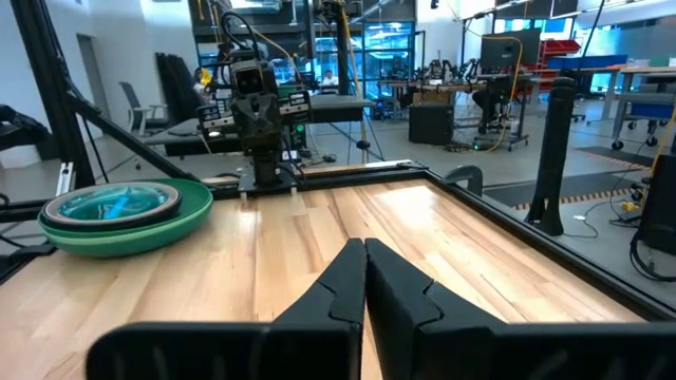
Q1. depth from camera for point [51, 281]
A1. About 451 mm from the camera.

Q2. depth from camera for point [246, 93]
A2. About 563 mm from the camera.

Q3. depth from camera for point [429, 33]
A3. About 5243 mm from the camera.

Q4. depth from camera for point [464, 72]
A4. About 4863 mm from the camera.

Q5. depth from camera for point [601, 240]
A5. About 2142 mm from the camera.

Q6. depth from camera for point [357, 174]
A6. About 828 mm from the camera.

